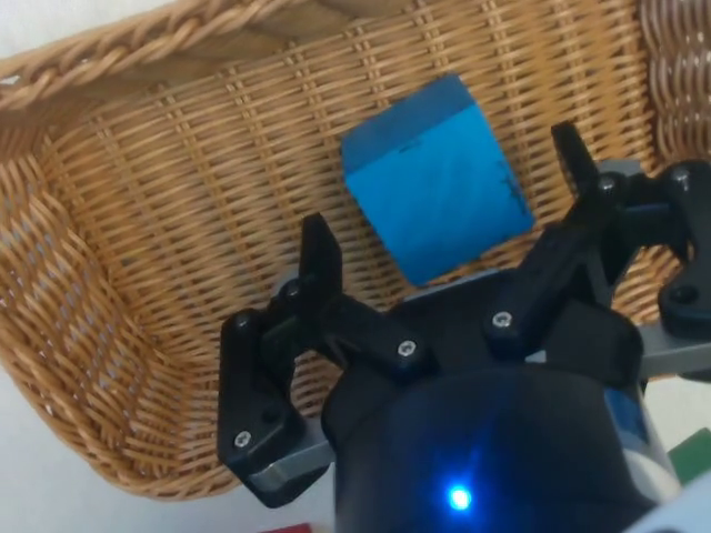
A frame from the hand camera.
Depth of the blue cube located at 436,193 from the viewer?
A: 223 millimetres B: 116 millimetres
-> A
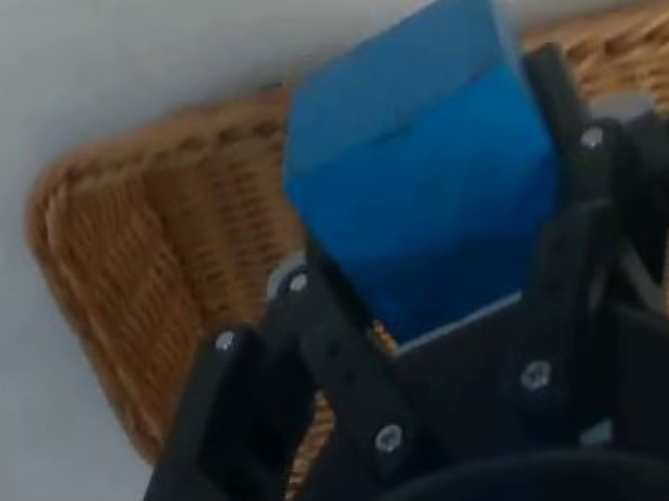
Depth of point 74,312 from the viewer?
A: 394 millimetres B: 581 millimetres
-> A
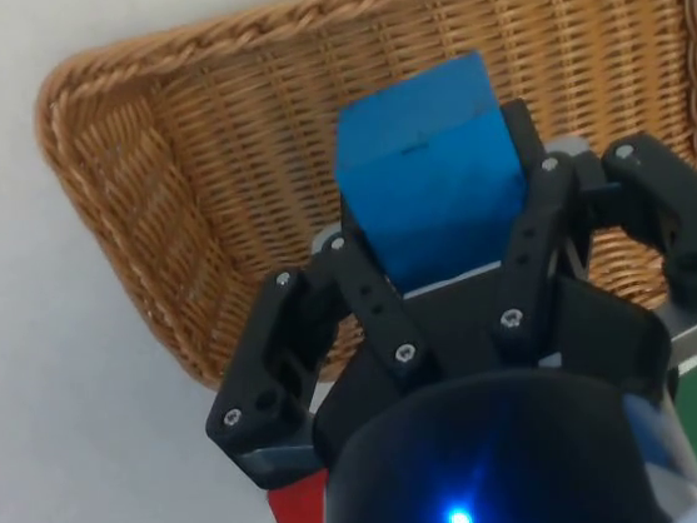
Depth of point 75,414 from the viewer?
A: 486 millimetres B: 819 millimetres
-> A
